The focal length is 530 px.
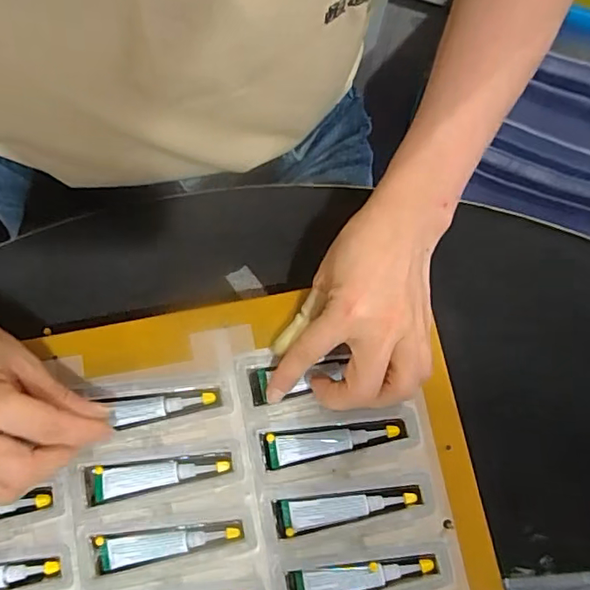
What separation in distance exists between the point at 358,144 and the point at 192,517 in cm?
36.1

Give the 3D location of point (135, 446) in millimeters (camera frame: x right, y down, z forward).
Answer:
(-99, 95, 316)

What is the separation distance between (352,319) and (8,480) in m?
0.197

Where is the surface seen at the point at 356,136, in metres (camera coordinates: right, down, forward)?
(0.056, -0.144, 0.507)

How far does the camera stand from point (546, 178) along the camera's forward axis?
58.6cm

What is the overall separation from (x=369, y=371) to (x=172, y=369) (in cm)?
12.7

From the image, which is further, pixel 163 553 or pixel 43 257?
pixel 43 257

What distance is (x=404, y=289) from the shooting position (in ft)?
0.985

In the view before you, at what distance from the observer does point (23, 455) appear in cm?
26.1

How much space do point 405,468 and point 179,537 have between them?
144 millimetres

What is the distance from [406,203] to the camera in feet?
1.035

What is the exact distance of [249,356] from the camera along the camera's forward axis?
33.4 centimetres

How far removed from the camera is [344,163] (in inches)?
19.44

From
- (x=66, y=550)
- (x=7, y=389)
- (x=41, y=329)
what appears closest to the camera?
(x=7, y=389)

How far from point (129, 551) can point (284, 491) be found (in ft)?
0.328

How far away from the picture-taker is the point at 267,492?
31.4cm

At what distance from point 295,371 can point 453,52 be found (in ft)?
0.693

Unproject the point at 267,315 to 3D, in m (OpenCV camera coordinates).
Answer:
(-0.019, 0.015, 0.343)

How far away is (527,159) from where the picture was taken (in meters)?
0.582

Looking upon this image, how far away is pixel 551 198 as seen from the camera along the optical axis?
0.595 metres

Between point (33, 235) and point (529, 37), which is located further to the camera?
point (33, 235)

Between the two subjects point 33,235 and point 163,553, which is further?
point 33,235

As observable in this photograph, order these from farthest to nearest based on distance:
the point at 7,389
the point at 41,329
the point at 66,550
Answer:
the point at 41,329 → the point at 66,550 → the point at 7,389
